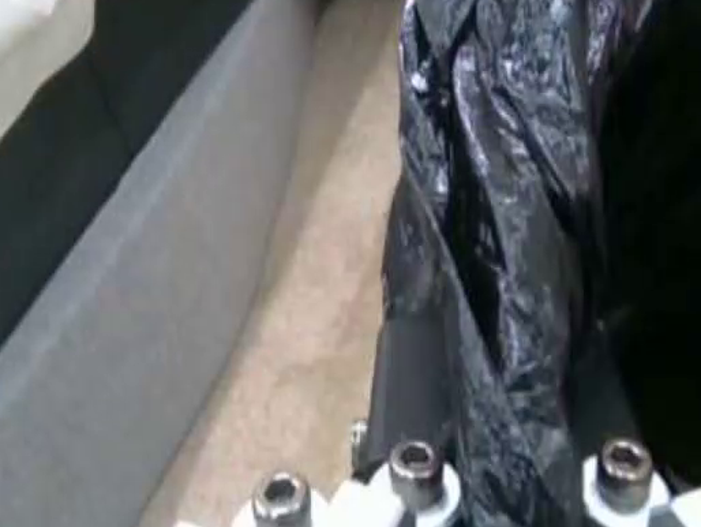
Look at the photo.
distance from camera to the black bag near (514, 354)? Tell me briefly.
Maybe 0.099 meters.
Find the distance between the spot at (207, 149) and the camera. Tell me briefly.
About 0.703 meters.
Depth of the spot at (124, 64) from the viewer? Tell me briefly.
0.631 meters or so.
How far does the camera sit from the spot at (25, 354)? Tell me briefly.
About 0.505 meters from the camera.
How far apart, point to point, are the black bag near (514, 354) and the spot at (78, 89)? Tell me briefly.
The distance is about 0.551 meters.
